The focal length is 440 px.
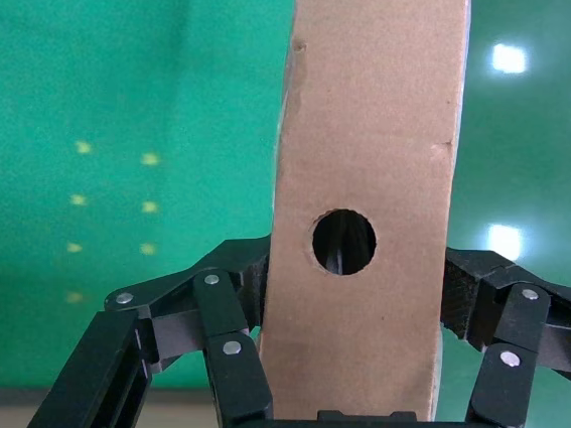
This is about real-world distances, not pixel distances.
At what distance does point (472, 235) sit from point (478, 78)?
0.242 metres

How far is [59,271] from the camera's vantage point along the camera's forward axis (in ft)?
1.524

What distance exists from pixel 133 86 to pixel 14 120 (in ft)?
0.399

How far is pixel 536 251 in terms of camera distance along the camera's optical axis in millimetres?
631

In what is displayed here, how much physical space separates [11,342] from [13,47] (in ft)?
0.985

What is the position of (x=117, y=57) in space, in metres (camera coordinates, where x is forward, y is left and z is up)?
(0.500, 0.186, 0.173)

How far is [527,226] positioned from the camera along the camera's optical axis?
0.634m

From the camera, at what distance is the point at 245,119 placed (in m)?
0.528

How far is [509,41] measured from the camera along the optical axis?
666 mm

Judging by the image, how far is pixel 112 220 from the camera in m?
0.479

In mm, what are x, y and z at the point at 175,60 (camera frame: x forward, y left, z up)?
(515, 126, 176)

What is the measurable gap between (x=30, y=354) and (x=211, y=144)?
0.282m

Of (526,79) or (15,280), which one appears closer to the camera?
(15,280)

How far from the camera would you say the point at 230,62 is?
0.531 metres

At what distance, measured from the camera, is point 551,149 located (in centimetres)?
65.7

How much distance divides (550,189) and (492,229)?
135 millimetres

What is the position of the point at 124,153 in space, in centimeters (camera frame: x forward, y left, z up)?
(49.0, 17.4, 6.6)

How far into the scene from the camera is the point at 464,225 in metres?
0.613

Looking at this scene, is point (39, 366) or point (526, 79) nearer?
point (39, 366)

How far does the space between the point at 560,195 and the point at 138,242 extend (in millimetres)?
626
